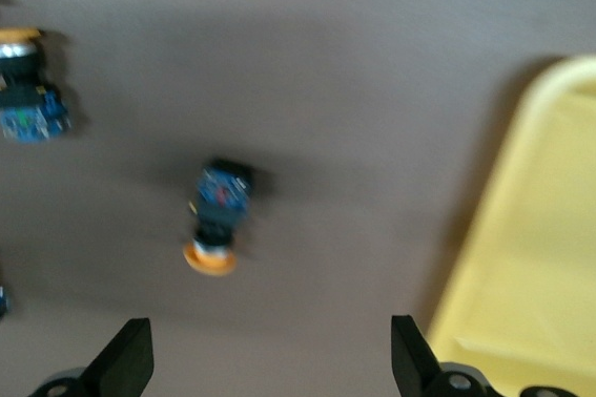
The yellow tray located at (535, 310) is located 10.1 inches from the end effector's fingertips.
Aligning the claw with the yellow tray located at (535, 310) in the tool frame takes 7.9 inches to the right and 2.6 inches down.
